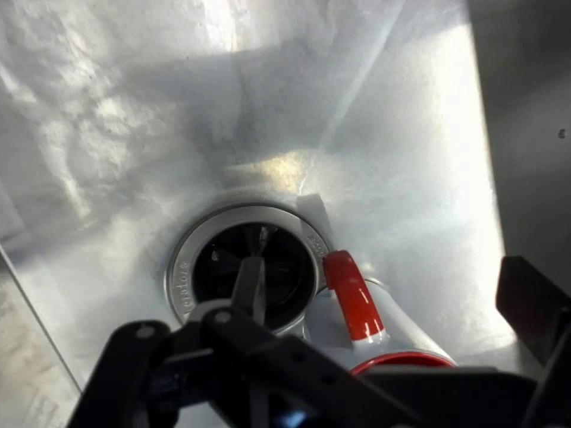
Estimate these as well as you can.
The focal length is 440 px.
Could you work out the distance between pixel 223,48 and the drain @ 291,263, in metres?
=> 0.148
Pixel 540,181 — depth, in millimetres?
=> 303
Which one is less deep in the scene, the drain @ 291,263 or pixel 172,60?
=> pixel 172,60
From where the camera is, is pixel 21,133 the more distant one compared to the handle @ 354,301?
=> yep
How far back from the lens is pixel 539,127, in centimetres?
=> 29.1
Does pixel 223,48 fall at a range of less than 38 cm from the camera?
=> yep
